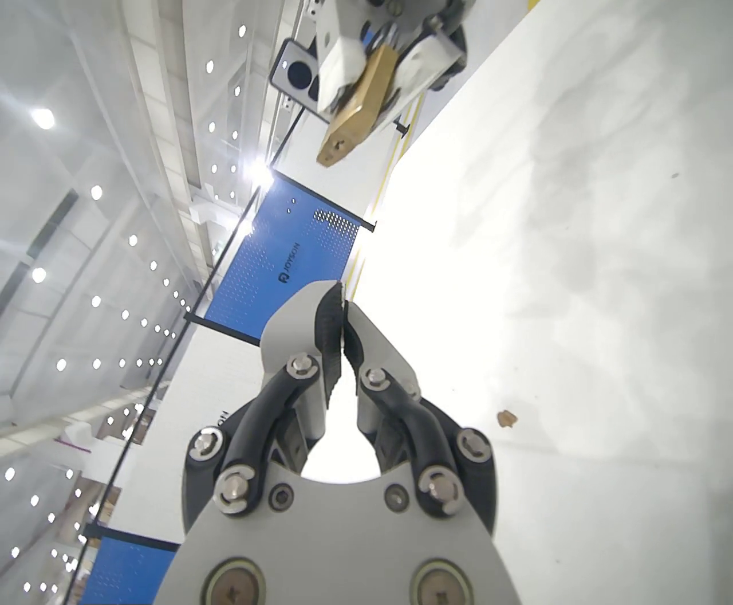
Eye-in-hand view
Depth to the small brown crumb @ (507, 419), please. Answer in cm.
That's 17.6 cm.

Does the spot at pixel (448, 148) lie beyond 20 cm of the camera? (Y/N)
Y

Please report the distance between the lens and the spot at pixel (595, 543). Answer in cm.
It's about 10.9 cm away.

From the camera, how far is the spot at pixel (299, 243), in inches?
I'd say 96.4 in.

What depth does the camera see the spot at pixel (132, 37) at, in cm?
It's about 284.6 cm away.

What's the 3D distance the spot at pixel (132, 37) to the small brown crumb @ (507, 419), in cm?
Around 495.1 cm, point to point.

